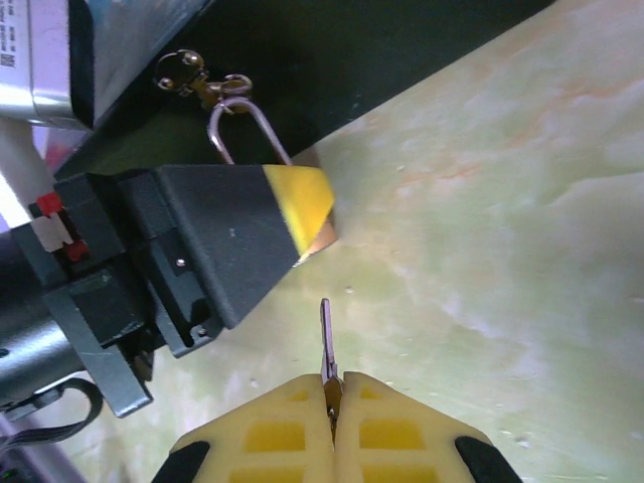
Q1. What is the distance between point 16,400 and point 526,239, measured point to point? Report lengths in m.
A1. 0.170 m

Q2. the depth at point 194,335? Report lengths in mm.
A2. 132 mm

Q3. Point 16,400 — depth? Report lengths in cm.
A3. 12.1 cm

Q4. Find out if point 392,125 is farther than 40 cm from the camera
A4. no

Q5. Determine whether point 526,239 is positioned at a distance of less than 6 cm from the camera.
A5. no

